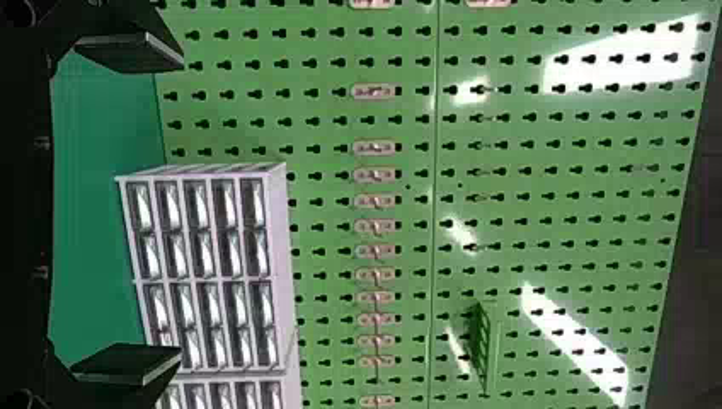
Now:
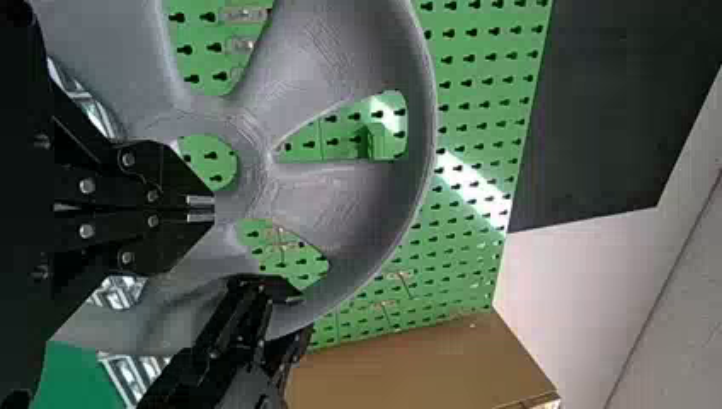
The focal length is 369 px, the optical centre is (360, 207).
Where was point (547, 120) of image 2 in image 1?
[681, 301]
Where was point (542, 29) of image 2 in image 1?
[674, 217]
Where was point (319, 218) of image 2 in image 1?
out of view
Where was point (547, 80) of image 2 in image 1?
[678, 260]
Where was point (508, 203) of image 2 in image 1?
[640, 396]
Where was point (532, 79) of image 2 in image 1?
[664, 264]
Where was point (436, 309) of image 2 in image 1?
out of view
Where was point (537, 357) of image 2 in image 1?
out of view
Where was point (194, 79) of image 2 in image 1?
[321, 251]
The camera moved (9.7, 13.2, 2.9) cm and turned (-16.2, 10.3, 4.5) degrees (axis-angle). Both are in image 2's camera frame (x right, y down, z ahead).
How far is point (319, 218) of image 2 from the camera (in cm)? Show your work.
In image 1: out of view, so can't triangulate
Depth by eye ≈ 26.7 cm
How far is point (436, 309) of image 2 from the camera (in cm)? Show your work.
In image 1: out of view, so can't triangulate
Depth by eye ≈ 110.6 cm
